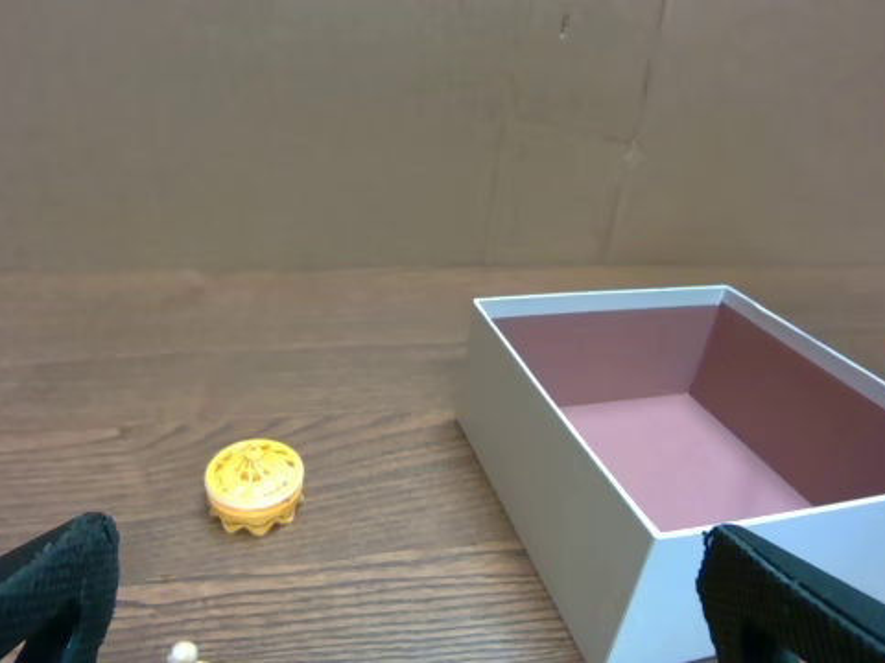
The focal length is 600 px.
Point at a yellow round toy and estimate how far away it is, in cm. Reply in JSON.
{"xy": [257, 468], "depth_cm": 31.7}
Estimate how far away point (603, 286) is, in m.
0.630
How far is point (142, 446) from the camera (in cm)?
36.4
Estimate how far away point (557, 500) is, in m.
0.277
